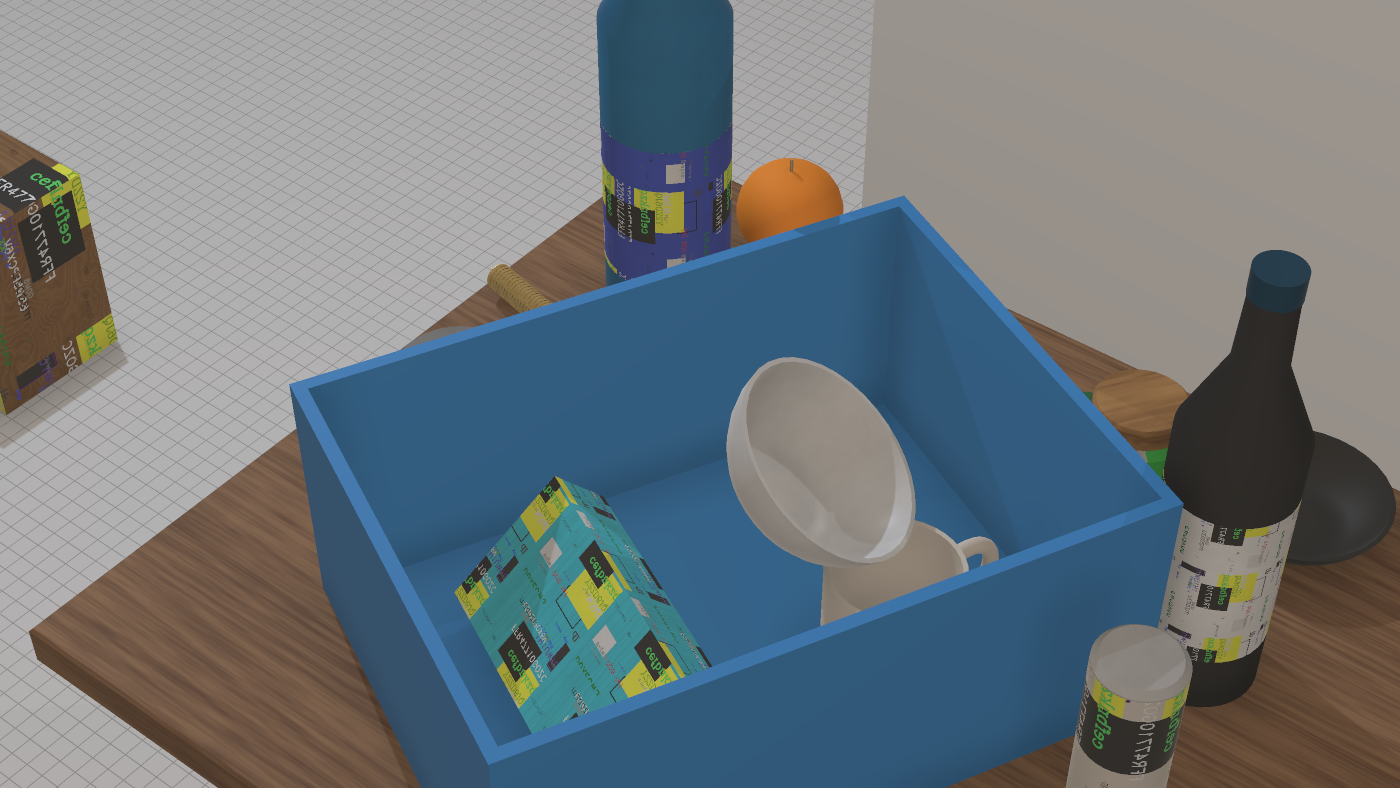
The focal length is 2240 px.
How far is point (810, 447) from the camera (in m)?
1.317
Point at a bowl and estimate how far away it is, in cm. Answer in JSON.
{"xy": [819, 466], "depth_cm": 131.7}
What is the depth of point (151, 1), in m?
3.480
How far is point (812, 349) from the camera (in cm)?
143.3
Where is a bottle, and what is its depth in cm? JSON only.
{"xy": [1239, 487], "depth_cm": 119.0}
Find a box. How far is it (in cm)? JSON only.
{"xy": [574, 611], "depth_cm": 126.3}
